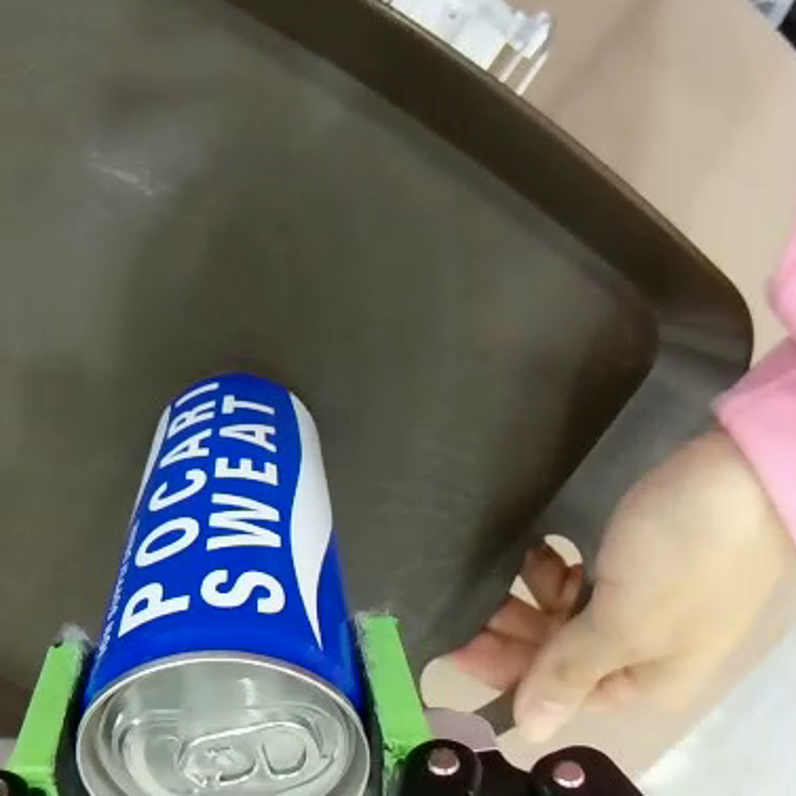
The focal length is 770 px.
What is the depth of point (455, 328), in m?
0.24
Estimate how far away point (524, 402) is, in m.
0.25
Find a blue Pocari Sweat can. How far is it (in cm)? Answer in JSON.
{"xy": [218, 740], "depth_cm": 11.8}
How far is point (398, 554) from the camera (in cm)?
26.9
